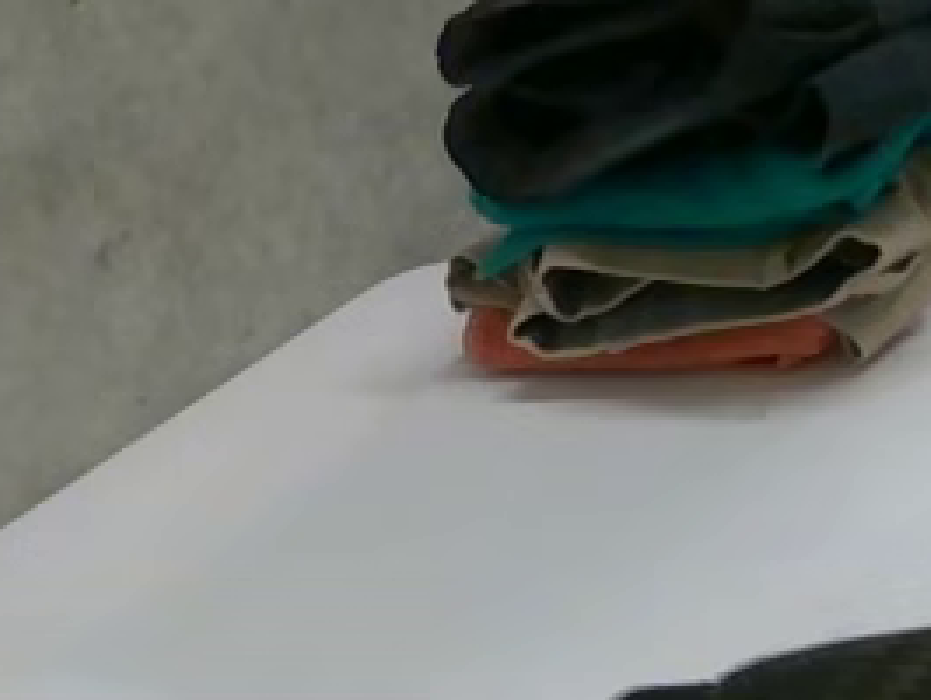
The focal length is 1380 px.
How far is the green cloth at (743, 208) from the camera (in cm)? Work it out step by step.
Physical size ~ 3.9 cm
Edges: (732, 155), (751, 244)
Size in the image = sqrt((751 - 732)**2 + (244 - 155)**2) = 91 px
Distance = focal length * physical size / size in the image = 1380 * 3.9 / 91 = 59.1 cm
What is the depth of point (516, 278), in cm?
64.7
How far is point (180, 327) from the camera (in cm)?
84.0
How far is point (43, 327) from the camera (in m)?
0.765
